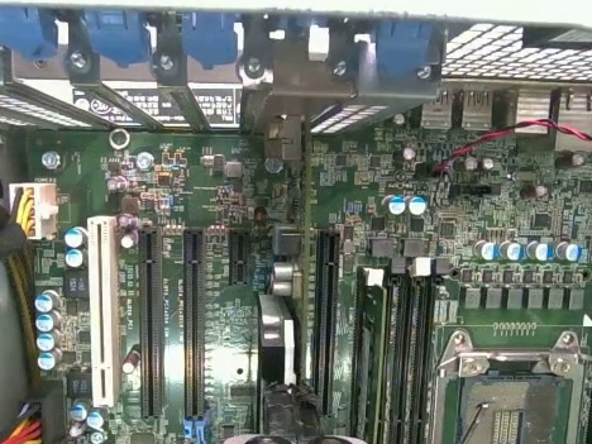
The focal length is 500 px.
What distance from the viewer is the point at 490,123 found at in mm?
223

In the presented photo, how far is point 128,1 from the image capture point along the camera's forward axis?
2.94 inches

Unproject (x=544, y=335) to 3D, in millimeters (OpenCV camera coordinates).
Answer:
(123, 57, 251)

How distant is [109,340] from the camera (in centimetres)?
21.4

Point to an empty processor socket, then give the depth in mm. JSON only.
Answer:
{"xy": [505, 416], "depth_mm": 250}

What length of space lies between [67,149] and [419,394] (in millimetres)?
202

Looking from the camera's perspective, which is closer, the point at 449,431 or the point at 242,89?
the point at 242,89

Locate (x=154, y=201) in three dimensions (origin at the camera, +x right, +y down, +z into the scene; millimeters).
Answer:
(-64, -9, 224)

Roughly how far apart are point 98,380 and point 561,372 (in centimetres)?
22.2

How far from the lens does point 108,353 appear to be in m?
0.214

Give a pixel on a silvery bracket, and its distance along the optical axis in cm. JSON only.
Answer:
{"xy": [283, 86], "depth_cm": 12.2}

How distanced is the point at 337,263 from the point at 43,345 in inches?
5.46

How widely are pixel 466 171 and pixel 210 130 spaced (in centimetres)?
11.9

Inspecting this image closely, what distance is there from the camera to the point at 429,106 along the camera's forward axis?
0.719 ft

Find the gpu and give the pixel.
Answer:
(276,339)

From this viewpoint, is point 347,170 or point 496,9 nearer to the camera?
point 496,9

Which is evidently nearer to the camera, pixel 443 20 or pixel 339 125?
pixel 443 20

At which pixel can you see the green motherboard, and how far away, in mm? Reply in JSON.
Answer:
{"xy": [225, 308], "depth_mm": 231}

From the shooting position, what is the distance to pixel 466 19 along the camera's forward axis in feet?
0.270

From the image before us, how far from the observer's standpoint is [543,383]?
251mm

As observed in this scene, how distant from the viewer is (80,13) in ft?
0.347
